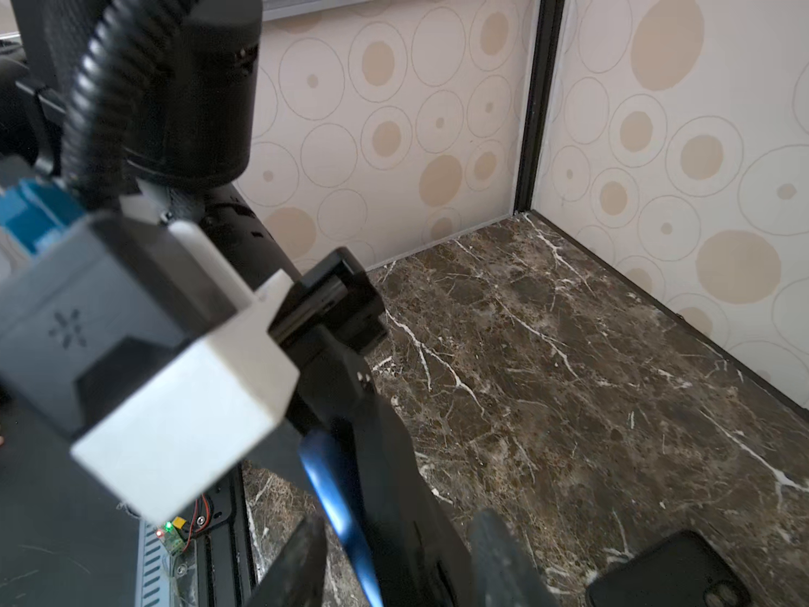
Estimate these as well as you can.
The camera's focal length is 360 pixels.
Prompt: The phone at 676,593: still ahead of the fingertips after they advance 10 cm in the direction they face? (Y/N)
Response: Y

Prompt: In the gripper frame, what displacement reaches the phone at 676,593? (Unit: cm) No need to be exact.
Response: right: 29 cm, then down: 31 cm, then forward: 15 cm

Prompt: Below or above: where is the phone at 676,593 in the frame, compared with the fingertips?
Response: below

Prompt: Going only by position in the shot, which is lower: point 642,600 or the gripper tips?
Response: point 642,600

